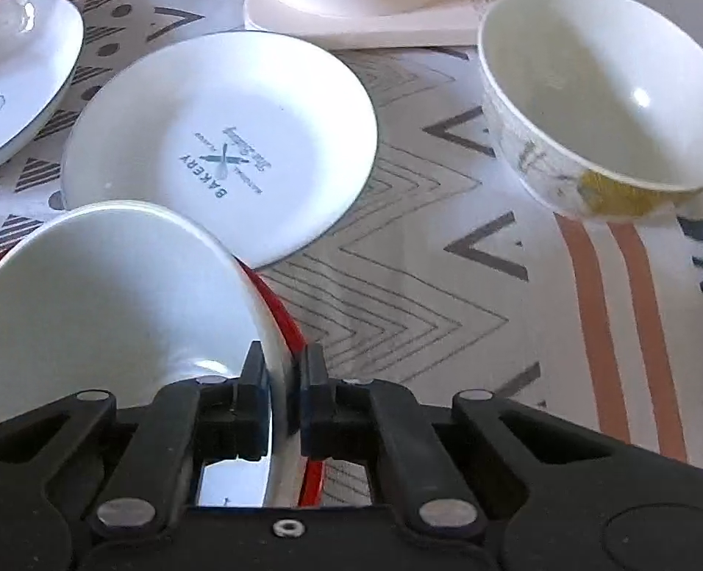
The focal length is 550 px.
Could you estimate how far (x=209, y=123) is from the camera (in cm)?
32.3

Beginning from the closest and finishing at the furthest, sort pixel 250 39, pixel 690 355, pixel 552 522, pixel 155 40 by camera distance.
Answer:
pixel 552 522 → pixel 690 355 → pixel 250 39 → pixel 155 40

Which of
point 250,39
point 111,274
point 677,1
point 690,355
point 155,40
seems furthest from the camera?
point 677,1

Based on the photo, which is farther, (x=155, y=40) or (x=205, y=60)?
(x=155, y=40)

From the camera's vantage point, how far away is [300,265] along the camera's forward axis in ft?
0.932

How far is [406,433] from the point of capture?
3.20 inches

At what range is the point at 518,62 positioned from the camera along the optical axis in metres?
0.297

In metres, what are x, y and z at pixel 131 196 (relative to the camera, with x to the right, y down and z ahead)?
(-0.128, -0.050, 0.297)

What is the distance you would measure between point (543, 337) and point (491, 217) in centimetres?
7.3

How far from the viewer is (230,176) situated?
0.306m

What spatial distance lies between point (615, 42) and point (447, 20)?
0.116 m

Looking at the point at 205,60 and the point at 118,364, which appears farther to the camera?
the point at 205,60

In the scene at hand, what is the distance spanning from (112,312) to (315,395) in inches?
4.60

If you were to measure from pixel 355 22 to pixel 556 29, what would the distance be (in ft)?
0.436

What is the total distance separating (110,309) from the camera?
186 millimetres

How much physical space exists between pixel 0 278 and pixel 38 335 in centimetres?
2.6

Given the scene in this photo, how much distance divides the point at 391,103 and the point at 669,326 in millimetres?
216

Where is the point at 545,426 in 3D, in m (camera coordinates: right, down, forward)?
(0.031, 0.023, 0.082)

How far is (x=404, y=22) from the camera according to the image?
0.334m

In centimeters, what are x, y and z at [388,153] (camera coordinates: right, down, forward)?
(2.3, -7.7, 31.5)

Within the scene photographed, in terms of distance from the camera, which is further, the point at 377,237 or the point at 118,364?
the point at 377,237

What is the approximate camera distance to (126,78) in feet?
1.005

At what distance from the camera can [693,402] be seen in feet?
0.809
